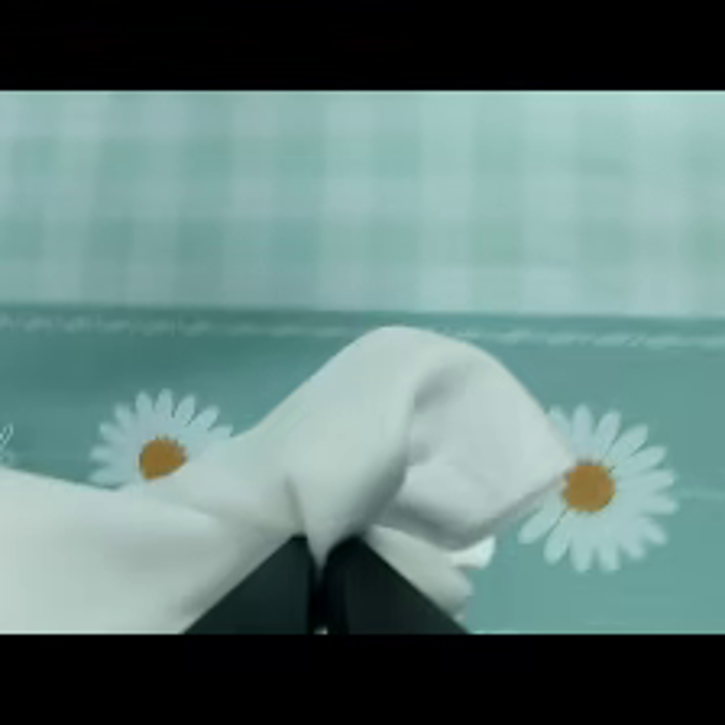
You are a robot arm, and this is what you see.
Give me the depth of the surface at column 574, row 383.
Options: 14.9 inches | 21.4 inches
21.4 inches
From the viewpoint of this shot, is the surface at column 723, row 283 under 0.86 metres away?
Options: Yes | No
Yes
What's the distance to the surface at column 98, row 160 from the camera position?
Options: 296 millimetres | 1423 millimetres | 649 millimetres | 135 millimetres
649 millimetres
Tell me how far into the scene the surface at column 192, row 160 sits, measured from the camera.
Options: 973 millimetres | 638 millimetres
638 millimetres
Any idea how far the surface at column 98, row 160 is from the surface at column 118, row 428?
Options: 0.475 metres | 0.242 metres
0.242 metres
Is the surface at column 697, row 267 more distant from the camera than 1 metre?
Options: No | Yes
No
